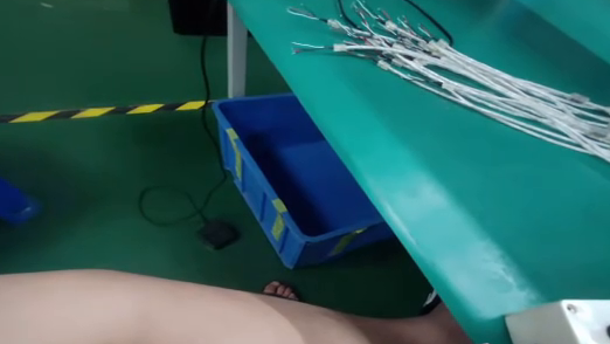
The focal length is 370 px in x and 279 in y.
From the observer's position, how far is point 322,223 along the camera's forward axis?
1.061 metres

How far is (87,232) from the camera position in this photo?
101.6 cm

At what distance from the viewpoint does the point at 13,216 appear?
100.6 centimetres

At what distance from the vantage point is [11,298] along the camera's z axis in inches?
10.20

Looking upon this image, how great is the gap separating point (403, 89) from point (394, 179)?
175 mm

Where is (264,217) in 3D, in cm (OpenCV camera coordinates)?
(-10.4, 16.5, 101.0)

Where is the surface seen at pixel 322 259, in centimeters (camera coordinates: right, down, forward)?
(5.1, 31.2, 97.1)

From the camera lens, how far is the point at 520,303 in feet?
0.817

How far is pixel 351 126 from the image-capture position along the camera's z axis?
37.8cm

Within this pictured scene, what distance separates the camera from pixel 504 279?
0.266m

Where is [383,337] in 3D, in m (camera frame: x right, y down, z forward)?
(0.080, 0.222, 0.346)

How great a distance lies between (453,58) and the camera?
1.577 ft

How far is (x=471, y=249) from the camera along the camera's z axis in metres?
0.285
